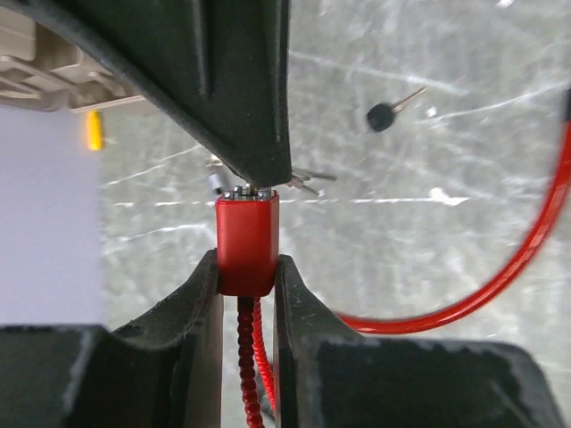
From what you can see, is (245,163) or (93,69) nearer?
(245,163)

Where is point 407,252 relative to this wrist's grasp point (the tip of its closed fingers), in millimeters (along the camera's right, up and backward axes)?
(134, -21, -244)

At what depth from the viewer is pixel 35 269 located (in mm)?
602

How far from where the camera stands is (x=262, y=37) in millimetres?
108

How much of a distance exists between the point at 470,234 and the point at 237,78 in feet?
1.04

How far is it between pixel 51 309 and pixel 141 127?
340mm

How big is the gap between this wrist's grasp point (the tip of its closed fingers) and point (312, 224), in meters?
0.30

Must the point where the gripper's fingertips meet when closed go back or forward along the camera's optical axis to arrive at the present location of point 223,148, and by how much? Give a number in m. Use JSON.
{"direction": "back", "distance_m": 0.035}

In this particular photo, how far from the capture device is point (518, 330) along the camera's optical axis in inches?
13.49

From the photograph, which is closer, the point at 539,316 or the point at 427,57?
the point at 539,316

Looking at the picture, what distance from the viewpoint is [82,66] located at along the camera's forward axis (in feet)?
1.32

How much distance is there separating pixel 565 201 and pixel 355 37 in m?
0.25

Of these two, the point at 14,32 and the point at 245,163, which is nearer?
the point at 245,163

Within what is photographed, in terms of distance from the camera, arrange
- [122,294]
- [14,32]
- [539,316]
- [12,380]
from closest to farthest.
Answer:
[12,380] → [539,316] → [14,32] → [122,294]

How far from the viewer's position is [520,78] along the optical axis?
0.34 metres

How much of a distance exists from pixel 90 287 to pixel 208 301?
684 millimetres

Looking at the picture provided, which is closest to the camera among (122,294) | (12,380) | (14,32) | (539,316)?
(12,380)

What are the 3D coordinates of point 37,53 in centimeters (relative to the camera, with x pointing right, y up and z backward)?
(-27.7, 17.9, -41.4)

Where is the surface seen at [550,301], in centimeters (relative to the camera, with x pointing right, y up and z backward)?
(22.3, -7.4, -33.0)

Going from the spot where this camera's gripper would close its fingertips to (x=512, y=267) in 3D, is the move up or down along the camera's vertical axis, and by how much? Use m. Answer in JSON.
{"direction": "down", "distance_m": 0.027}

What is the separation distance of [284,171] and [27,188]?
62.3 cm

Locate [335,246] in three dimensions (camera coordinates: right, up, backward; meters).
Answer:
(0.055, -0.037, -0.435)

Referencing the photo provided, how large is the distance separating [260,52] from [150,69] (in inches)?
1.23

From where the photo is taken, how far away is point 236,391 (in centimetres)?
52.0

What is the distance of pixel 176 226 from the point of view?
0.57 metres

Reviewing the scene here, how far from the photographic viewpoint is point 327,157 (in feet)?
1.44

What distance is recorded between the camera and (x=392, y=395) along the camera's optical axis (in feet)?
0.10
